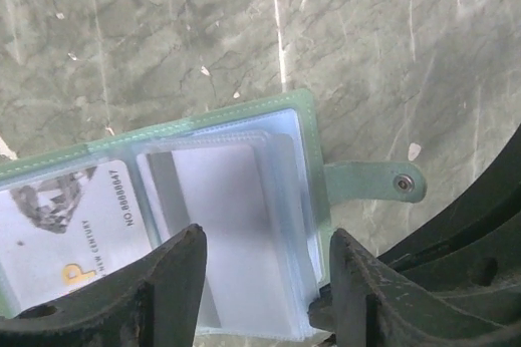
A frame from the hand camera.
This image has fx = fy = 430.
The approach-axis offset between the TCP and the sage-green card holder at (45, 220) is 1.8 cm.
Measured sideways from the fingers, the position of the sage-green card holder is 9.2 cm to the left.
